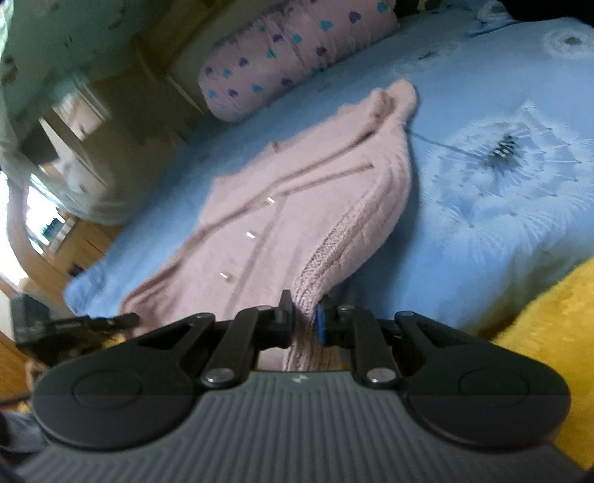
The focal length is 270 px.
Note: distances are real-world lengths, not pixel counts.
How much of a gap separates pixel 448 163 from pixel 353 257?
0.151 metres

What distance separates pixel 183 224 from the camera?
64.7 centimetres

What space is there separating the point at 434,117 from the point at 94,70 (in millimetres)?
1701

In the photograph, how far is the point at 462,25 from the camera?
45.0 centimetres

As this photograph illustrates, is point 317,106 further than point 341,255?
Yes

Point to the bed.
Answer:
[349, 77]

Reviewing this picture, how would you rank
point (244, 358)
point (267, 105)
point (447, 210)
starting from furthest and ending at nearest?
point (267, 105) → point (447, 210) → point (244, 358)

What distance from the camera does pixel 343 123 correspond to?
39.4 cm

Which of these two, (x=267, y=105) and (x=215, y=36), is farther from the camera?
(x=215, y=36)

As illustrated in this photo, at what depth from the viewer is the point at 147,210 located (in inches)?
46.31

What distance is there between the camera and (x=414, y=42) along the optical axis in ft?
1.846

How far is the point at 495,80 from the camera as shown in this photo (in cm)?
25.4

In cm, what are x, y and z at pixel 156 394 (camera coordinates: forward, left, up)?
(4.5, 3.1, -3.5)

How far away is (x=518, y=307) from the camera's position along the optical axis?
0.110 meters

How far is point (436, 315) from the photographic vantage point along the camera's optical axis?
5.57 inches

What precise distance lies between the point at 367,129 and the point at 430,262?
0.216 m

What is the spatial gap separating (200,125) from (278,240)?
1.726 meters

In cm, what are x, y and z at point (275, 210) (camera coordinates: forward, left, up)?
(35.5, 3.3, 2.3)
